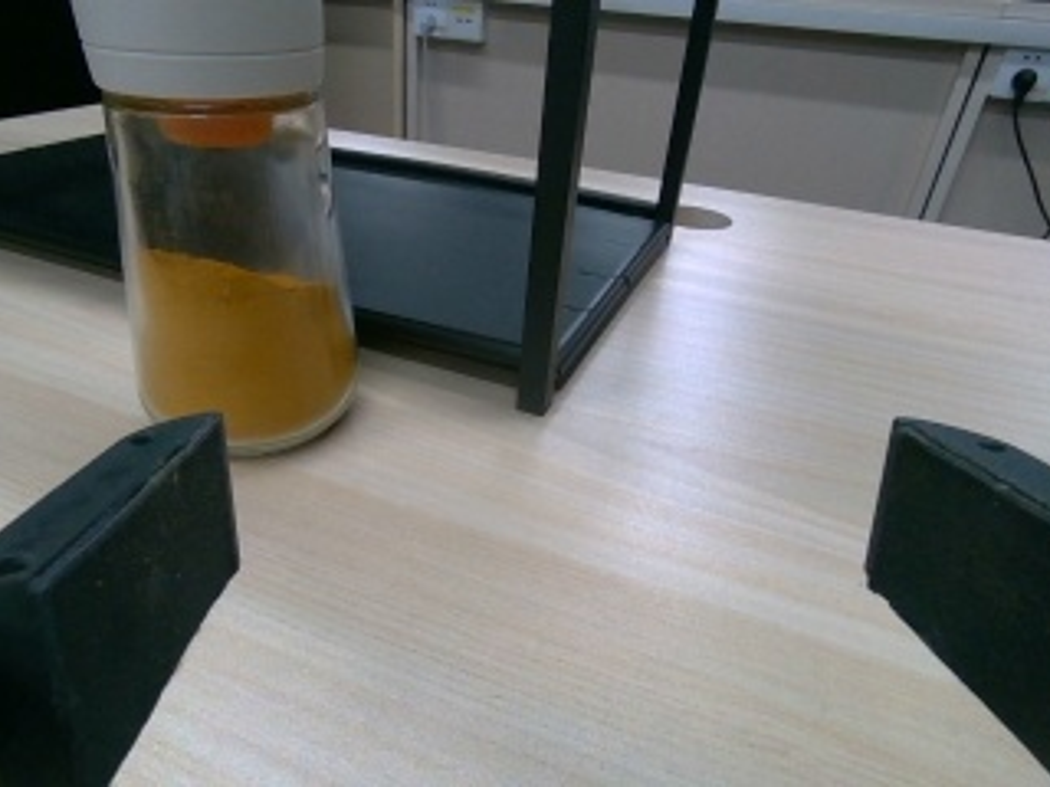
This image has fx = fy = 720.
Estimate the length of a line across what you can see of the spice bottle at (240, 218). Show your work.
Real span ~ 6.5 cm
Edge pixels: (123, 231), (332, 209)
Span in pixels = sqrt((332 - 123)**2 + (231 - 209)**2) = 210 px
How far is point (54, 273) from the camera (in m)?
0.368
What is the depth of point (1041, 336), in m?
0.379
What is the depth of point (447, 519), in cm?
22.5
